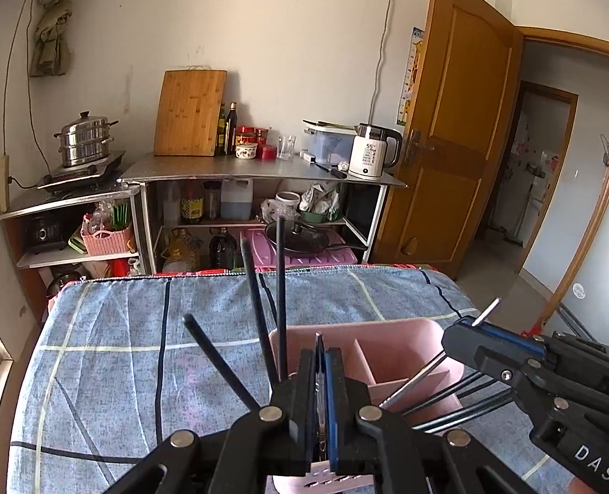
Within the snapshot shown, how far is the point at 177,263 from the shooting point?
1286mm

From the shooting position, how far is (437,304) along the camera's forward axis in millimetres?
479

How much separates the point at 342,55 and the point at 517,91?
1.111 meters

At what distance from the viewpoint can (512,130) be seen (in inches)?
94.80

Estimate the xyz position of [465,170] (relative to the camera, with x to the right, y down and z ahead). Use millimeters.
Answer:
(910, -470, 1423)

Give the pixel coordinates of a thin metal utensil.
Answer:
(319,363)

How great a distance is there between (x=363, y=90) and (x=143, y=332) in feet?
5.098

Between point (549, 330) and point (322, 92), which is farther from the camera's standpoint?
point (322, 92)

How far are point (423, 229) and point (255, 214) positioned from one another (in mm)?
944

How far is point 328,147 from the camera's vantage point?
4.274 ft

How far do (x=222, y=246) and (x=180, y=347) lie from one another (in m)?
1.194

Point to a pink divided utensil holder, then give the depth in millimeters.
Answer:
(397, 336), 225 millimeters

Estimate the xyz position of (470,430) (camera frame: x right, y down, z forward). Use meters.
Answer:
(0.202, 0.217, 0.249)

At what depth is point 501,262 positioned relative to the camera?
8.226ft

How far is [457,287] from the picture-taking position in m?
0.541

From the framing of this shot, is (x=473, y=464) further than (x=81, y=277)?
No

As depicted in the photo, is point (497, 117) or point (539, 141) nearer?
point (497, 117)

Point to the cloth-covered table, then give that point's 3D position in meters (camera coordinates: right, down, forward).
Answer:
(114, 382), at (-0.229, 0.150, 0.254)

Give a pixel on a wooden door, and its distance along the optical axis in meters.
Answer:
(453, 150), 1.333 meters

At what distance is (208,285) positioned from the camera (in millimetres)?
440

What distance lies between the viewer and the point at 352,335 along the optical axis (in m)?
0.216
